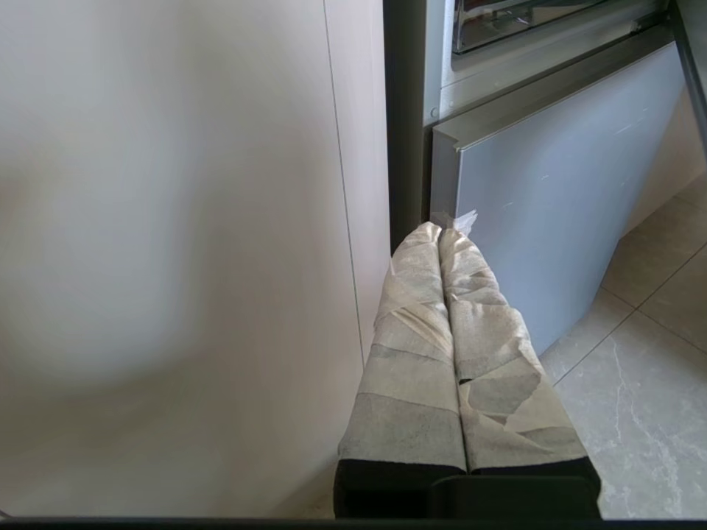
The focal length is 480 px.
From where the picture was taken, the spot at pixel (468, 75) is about 22 in away.
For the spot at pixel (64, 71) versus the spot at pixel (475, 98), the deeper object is the spot at pixel (475, 98).
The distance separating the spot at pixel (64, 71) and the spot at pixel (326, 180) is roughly 10 in.
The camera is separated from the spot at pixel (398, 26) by 20 in.
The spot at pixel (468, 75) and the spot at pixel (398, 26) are 4 in apart.
